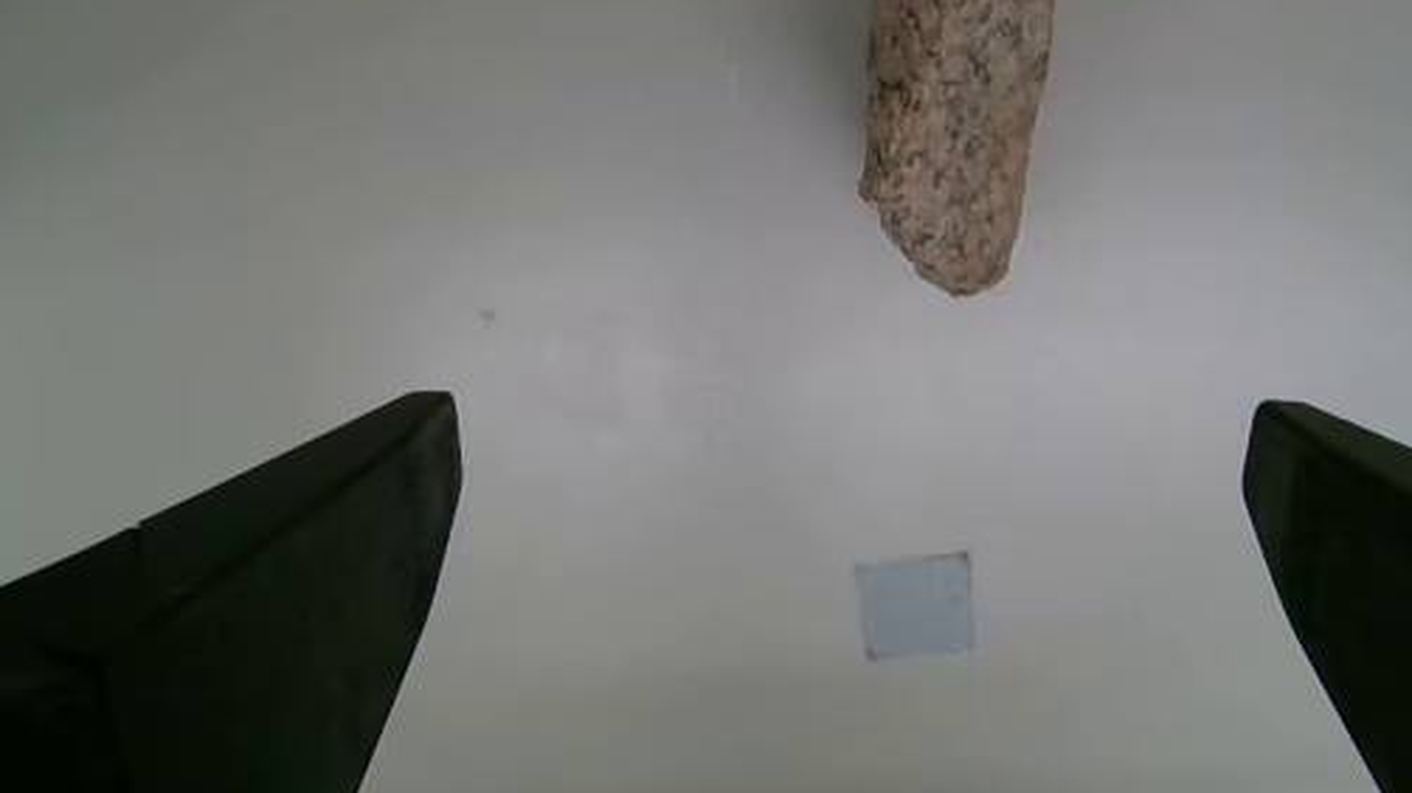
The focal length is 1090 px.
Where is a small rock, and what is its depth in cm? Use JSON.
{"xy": [963, 21], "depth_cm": 13.9}
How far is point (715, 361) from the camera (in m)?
0.204
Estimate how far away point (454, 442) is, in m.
0.106
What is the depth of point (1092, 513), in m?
0.220
